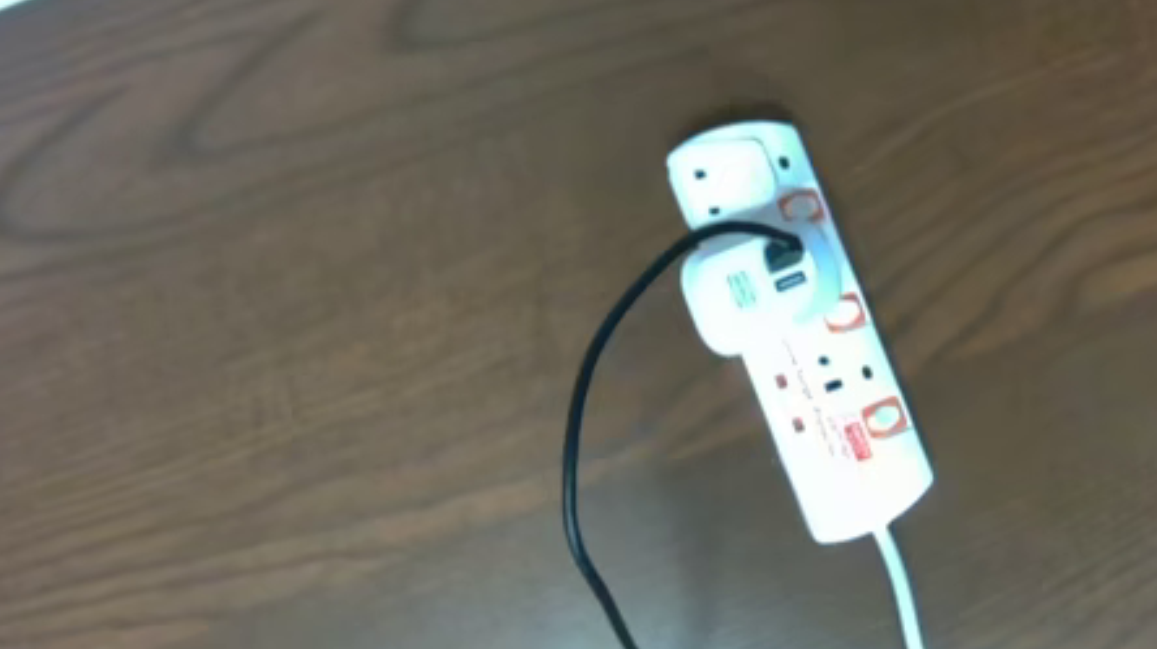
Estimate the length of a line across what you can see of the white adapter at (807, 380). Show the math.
True span: about 20.8 cm
Opposite edges: (707, 131), (869, 532)
Span in pixels = sqrt((869 - 707)^2 + (532 - 131)^2) = 432 px
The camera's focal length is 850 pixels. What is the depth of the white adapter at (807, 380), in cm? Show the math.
Distance = focal length * true span / span in pixels = 850 * 20.8 / 432 = 40.9 cm
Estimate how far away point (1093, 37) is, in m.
0.429
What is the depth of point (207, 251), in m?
0.447
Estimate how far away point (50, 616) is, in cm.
44.9
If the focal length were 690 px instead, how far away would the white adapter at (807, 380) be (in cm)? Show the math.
Distance = focal length * true span / span in pixels = 690 * 20.8 / 432 = 33.2 cm
